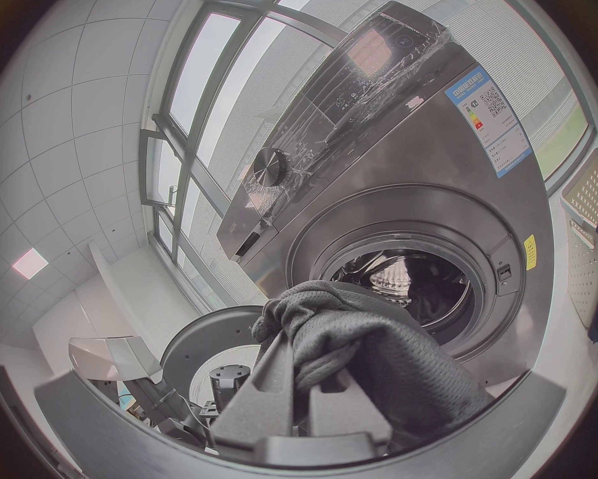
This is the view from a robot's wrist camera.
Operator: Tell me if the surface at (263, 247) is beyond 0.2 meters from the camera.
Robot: Yes
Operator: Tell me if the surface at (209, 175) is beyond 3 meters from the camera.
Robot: No
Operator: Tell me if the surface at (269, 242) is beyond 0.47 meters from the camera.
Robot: No
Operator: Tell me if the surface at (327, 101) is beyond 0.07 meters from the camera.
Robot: Yes
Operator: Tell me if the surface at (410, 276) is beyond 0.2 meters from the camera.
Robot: Yes
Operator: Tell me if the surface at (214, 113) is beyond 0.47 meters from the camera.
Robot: Yes
